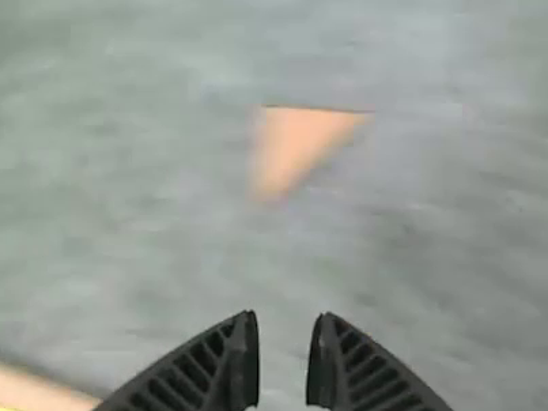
The depth of the spot at pixel (314, 86) is 22 centimetres.
The distance of the spot at pixel (450, 226) from the pale orange triangle at (297, 139) is about 7 centimetres.
A string stretched from the spot at pixel (46, 275) to the spot at pixel (314, 86) would measure 11 centimetres.
The range from the camera to the pale orange triangle at (297, 139) is 22 centimetres.
The distance between the camera and the spot at pixel (416, 37) comes out to 23 centimetres.
The photo places the spot at pixel (450, 226) at a depth of 22 centimetres.
The spot at pixel (479, 210) is at a depth of 23 centimetres.
The photo places the spot at pixel (411, 134) at a depth of 22 centimetres.
